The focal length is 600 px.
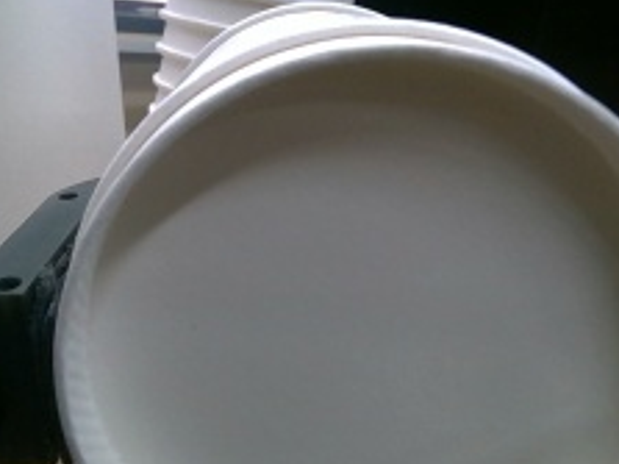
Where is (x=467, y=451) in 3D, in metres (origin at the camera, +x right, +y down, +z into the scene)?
(0.019, 0.026, 0.075)

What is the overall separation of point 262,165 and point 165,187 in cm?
1.1

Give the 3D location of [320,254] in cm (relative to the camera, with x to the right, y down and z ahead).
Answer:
(0.1, 0.3, 7.0)

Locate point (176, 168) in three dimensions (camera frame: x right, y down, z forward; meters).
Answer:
(-0.015, -0.007, 0.066)

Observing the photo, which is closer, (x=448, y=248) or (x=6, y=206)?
(x=448, y=248)

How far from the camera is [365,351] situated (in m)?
0.072

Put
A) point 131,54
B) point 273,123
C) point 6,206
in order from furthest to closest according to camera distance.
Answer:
point 131,54, point 6,206, point 273,123

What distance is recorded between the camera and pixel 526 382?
74 mm

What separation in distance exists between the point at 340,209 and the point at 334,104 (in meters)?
0.012

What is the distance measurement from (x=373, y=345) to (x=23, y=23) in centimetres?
14.9

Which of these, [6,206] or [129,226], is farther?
[6,206]

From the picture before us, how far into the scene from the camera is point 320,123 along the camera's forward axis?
6.7 centimetres

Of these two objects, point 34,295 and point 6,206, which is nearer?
point 34,295

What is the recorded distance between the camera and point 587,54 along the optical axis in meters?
1.070

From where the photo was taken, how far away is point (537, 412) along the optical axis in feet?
0.246

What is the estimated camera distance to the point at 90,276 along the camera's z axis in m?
0.067

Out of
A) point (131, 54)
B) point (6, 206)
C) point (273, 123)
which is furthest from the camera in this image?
point (131, 54)

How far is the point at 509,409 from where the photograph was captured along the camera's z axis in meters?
0.075

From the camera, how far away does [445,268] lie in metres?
0.071

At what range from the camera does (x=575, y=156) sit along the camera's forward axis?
6.9cm

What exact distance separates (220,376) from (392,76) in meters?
0.039

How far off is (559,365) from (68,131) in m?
0.159
